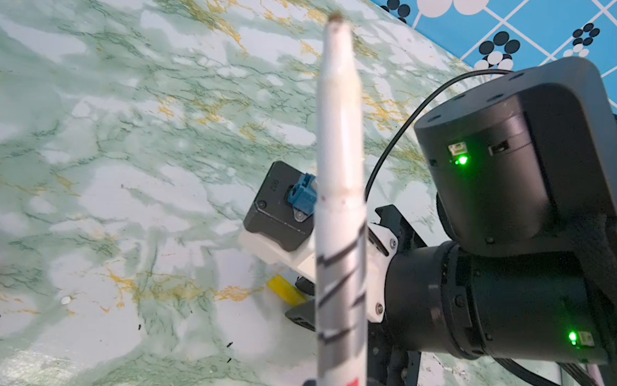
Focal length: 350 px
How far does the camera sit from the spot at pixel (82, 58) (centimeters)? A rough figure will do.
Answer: 31 centimeters.
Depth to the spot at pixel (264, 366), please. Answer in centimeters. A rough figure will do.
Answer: 26 centimeters.
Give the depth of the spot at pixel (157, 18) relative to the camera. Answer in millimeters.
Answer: 364 millimeters.
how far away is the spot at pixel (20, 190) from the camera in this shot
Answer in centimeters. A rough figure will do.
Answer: 25 centimeters.
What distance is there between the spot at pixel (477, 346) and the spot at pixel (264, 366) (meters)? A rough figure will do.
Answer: 0.16 meters.
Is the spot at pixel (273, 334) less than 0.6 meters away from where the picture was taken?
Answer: Yes.
